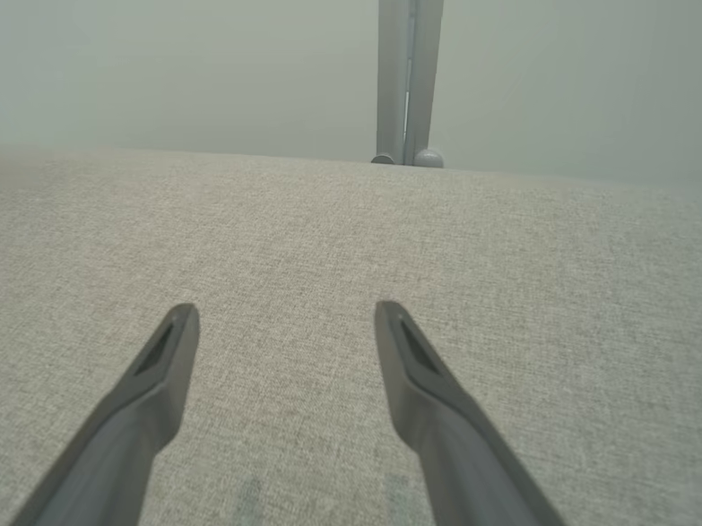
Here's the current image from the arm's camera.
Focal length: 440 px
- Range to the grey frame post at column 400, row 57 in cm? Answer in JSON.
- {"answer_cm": 54.9}
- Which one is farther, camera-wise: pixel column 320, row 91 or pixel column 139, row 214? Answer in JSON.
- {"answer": "pixel column 320, row 91"}
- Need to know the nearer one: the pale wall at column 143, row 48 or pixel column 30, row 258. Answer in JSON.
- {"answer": "pixel column 30, row 258"}
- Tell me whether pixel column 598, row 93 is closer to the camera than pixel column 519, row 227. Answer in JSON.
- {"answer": false}
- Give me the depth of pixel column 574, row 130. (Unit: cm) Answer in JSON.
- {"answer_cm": 55.2}
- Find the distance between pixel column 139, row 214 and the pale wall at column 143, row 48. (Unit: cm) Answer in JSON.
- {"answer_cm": 45.0}
